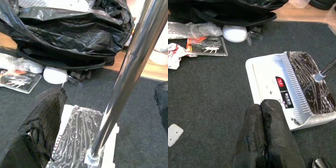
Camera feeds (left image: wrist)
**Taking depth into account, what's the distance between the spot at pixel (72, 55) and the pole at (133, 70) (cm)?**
roughly 39 cm

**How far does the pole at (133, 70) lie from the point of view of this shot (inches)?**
Looks like 4 in.

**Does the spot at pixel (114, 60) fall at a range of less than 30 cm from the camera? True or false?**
False.

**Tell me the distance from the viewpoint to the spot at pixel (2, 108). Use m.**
Maybe 0.44 m.

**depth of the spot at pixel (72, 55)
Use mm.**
Around 474 mm.

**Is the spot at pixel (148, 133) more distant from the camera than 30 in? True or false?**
False.

